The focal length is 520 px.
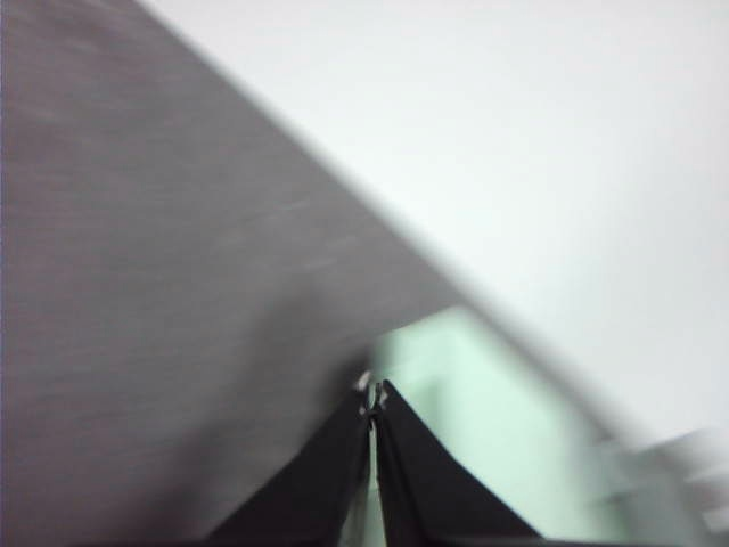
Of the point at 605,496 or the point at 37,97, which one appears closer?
the point at 605,496

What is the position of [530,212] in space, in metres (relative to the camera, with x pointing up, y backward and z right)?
(0.088, -0.742, 0.225)

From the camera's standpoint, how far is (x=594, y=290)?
2.610ft

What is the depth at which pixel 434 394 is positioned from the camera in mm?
281

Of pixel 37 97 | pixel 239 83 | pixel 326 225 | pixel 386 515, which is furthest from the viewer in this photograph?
pixel 239 83

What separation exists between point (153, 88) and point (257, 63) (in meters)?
0.205

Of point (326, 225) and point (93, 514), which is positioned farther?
point (326, 225)

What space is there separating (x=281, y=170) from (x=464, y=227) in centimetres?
30.4

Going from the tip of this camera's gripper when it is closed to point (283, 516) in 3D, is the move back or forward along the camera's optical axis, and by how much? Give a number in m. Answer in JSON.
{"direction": "back", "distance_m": 0.061}

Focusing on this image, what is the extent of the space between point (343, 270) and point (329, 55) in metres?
0.316

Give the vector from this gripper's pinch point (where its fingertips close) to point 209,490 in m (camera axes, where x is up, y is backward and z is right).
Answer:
(-0.073, -0.107, -0.076)

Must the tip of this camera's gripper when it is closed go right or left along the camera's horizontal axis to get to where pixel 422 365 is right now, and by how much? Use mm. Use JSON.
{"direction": "right", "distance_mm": 28}

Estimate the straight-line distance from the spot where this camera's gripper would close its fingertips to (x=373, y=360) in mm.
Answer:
287

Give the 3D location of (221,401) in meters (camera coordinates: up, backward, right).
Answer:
(-0.069, -0.281, -0.082)

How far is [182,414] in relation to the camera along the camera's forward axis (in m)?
0.258

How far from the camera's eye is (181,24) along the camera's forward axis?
0.640 m

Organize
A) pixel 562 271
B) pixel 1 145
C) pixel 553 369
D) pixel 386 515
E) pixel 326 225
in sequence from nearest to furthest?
1. pixel 386 515
2. pixel 1 145
3. pixel 326 225
4. pixel 553 369
5. pixel 562 271

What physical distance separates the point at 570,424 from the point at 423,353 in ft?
0.457

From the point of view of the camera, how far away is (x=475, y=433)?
26.4cm

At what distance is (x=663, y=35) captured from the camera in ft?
2.123

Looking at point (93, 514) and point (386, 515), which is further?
point (93, 514)

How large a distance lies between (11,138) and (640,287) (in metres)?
0.795

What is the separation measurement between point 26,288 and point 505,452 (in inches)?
9.82

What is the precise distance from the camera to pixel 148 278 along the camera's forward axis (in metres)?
0.306

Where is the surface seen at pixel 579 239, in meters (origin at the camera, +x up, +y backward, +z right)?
(0.050, -0.759, 0.301)

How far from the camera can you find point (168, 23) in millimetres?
636

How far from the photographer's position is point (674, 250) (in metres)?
0.765
